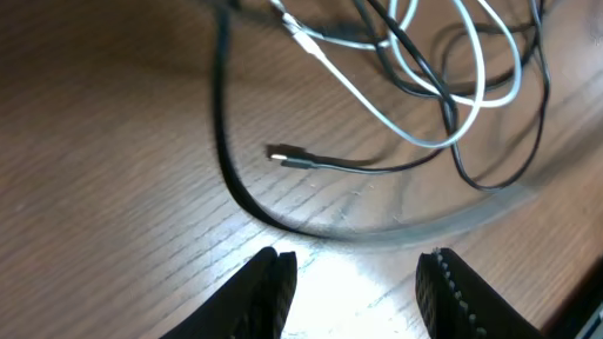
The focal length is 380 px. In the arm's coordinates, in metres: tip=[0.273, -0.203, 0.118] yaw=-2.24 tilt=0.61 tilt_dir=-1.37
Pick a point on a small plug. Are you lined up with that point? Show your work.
Small plug: pixel (286, 155)
Where the gripper would land if it went straight down: (259, 194)
Offset right in the picture ≈ 0.015 m
Offset up in the picture ≈ 0.021 m
Picture right, in the arm's axes = (cos(yaw), sin(yaw)) = (cos(-2.24), sin(-2.24)) = (-0.620, -0.784)
Picture up, in the arm's axes = (-sin(yaw), cos(yaw)) = (0.784, -0.620)
Move = offset right × picture right + offset up × picture up = 0.015 × (-0.620, -0.784) + 0.021 × (0.784, -0.620) = (0.007, -0.025) m
New position = tip + move = (0.273, -0.203) + (0.007, -0.025) = (0.280, -0.228) m
Length of the move = √(0.007² + (-0.025)²) = 0.026 m
Lined up (within 0.02 m)? 0.026 ≥ 0.02, so no
